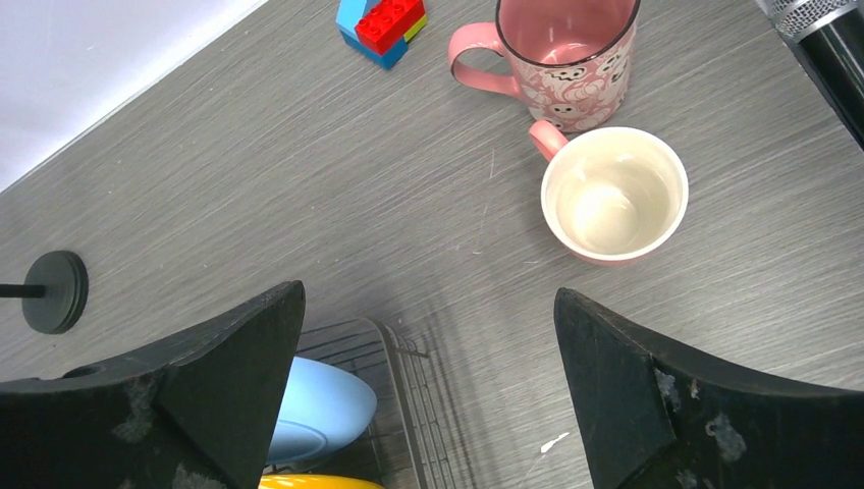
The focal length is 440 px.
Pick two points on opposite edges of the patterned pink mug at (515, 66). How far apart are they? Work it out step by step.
Actual size ~ 12.5 cm
Edges: (450, 66), (631, 66)
Size in the image = 631 - 450 = 181 px
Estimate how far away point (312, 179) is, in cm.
46.5
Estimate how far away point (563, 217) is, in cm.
30.9
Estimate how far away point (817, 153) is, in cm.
31.5
